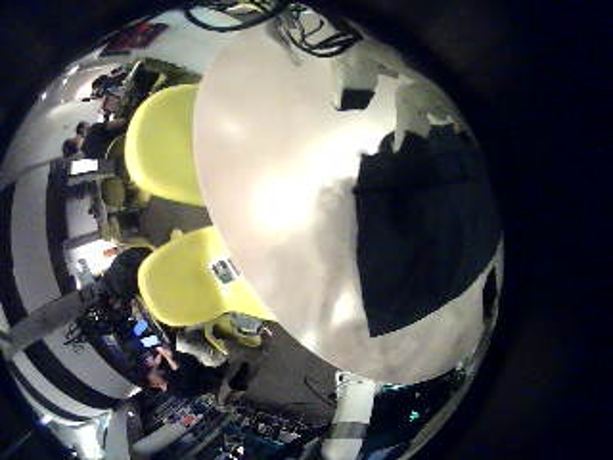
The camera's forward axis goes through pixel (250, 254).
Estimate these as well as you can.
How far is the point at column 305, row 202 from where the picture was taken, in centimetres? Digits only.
15.7
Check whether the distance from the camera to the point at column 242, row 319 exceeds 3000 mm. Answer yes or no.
No
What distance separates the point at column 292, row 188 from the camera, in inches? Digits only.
6.3
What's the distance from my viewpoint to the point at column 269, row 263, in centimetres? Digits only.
21.1
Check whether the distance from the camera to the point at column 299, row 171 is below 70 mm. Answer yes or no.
No
